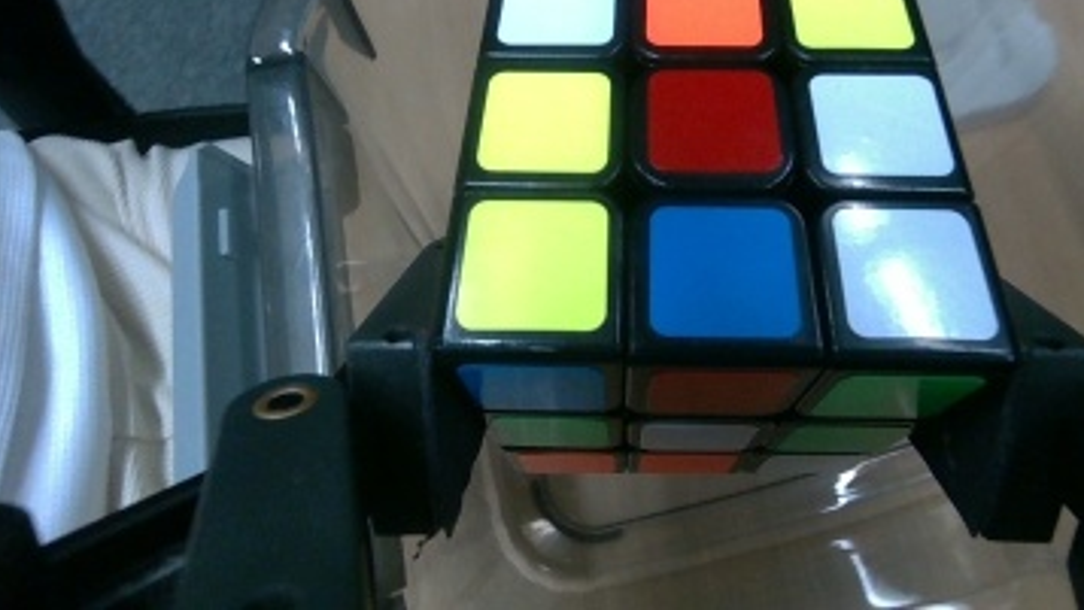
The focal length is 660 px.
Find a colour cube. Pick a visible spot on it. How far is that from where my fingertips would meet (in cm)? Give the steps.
Where the fingertips would meet: at (673, 283), depth: about 11.2 cm
Colour cube: at (724, 311), depth: about 6.7 cm
Ahead = object depth - fingertip depth = 6.7 - 11.2 = -4.5 cm
Right of the fingertips: about 0.2 cm
Down from the fingertips: about 0.0 cm
Distance = sqrt(ahead^2 + right^2 + down^2) = sqrt((-4.5)^2 + 0.2^2 + 0.0^2) = 4.5 cm
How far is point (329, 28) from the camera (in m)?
0.13
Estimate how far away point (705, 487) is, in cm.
22.0
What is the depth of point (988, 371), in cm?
6.6
